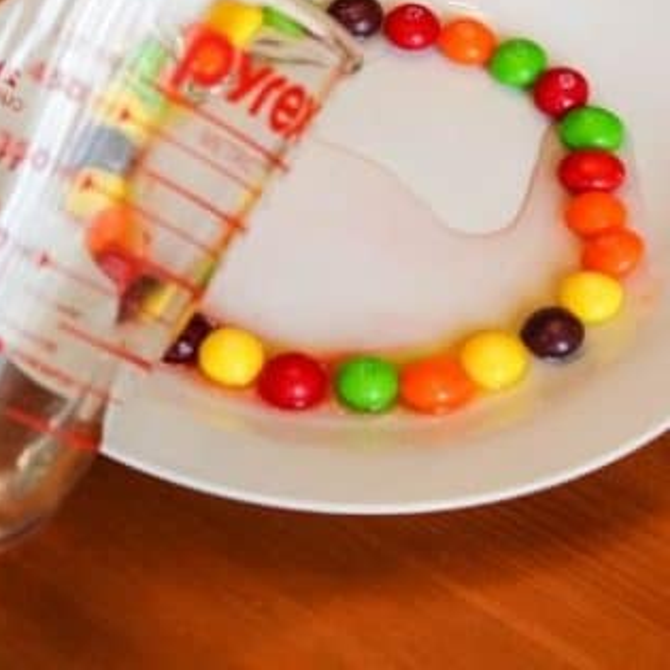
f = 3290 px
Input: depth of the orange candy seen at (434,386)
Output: 62 centimetres
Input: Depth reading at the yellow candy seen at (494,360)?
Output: 63 centimetres
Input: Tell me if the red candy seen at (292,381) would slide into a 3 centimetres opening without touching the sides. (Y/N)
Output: Y
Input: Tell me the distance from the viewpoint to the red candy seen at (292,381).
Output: 63 centimetres
